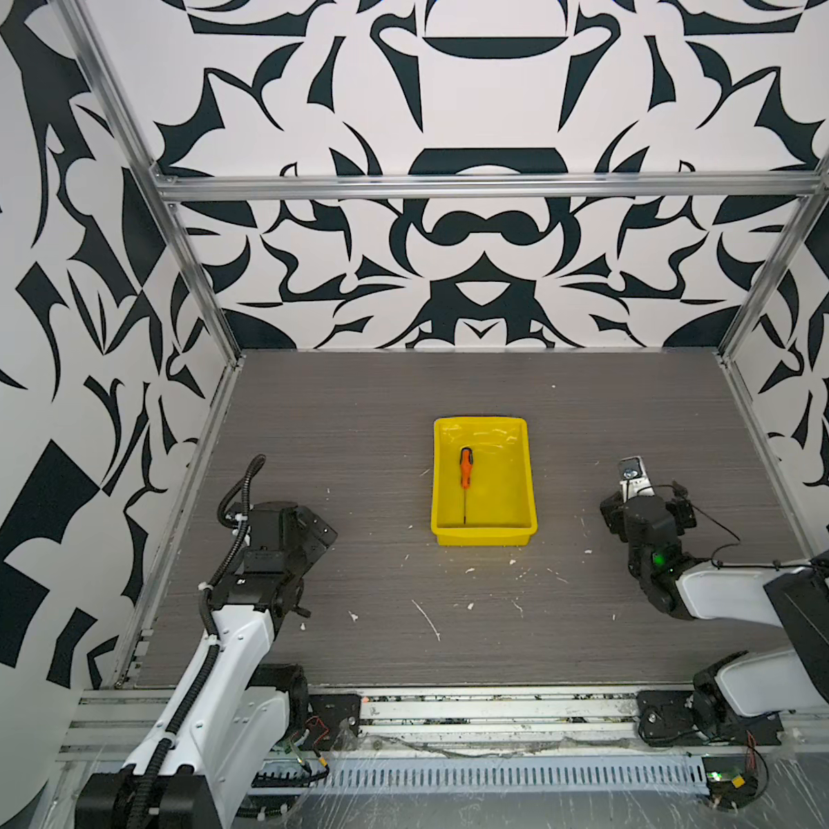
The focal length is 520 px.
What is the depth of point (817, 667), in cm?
46.5
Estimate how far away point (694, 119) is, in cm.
88.5
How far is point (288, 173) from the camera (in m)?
0.95
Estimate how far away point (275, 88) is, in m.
0.84
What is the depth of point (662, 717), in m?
0.75
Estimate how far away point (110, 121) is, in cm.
84.9
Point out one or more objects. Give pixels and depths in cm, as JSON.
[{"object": "orange handled screwdriver", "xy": [465, 459], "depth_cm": 101.8}, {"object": "yellow plastic bin", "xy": [482, 490], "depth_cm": 99.6}, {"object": "aluminium frame crossbar", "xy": [162, 186], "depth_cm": 93.1}]
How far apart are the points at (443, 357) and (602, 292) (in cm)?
39.2
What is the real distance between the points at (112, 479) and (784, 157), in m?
1.28
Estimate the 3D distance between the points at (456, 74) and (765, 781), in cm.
111.5
